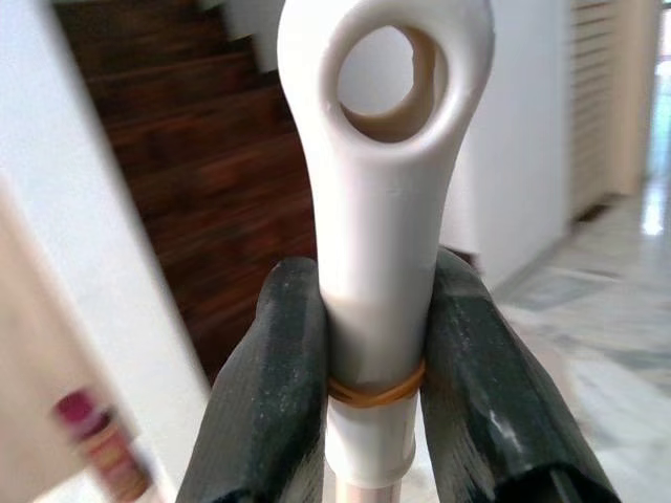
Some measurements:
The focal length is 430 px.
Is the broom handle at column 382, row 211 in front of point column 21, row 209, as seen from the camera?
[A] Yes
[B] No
[A] Yes
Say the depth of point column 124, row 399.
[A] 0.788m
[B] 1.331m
[A] 0.788m
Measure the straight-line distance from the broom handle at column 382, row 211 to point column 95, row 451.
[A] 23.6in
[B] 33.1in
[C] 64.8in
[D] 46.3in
[D] 46.3in
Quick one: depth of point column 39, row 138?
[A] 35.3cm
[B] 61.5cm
[B] 61.5cm
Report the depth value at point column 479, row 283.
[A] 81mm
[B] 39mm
[A] 81mm
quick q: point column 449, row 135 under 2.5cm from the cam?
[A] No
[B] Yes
[A] No
